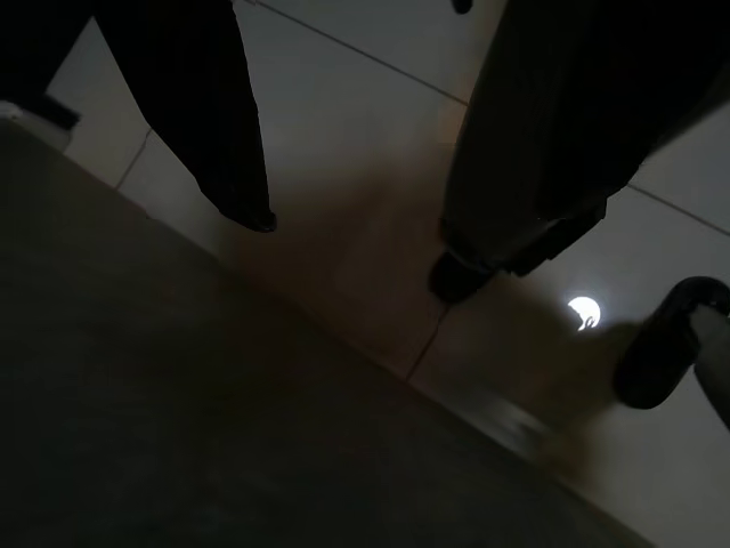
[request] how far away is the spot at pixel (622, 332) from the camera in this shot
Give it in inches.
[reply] approximately 23.6 inches
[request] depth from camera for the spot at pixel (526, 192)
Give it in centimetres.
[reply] approximately 11.2 centimetres
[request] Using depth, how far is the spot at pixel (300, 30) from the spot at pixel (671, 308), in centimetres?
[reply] approximately 68.7 centimetres
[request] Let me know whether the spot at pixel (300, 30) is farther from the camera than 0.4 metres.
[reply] yes
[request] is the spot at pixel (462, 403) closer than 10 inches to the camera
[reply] no
